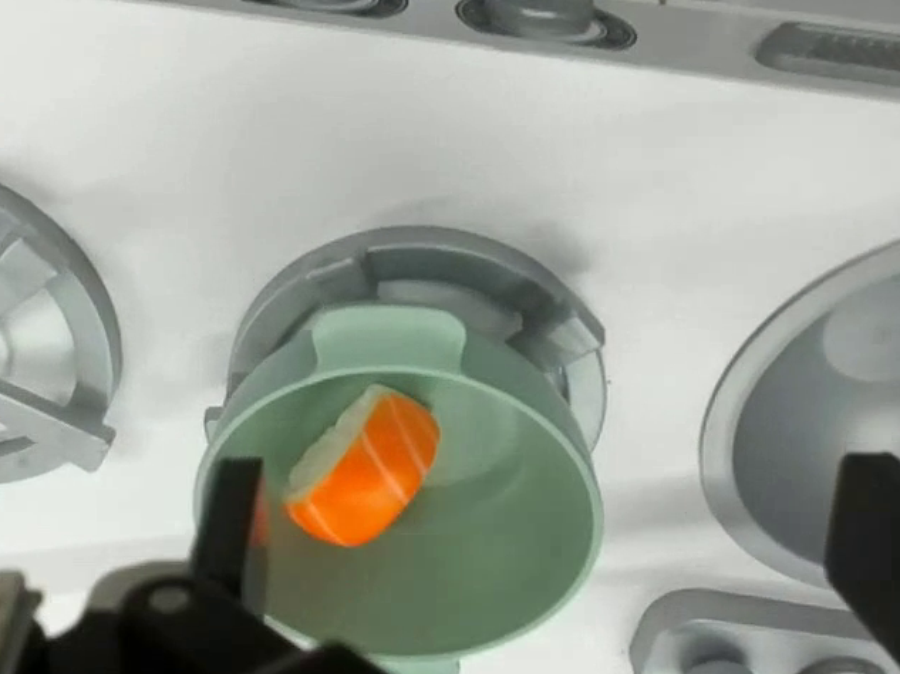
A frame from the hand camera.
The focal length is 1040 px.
How wide does the orange toy food measure in mm? 34 mm.
Compute the real length of the orange toy food. Report lengths in mm. 53 mm.
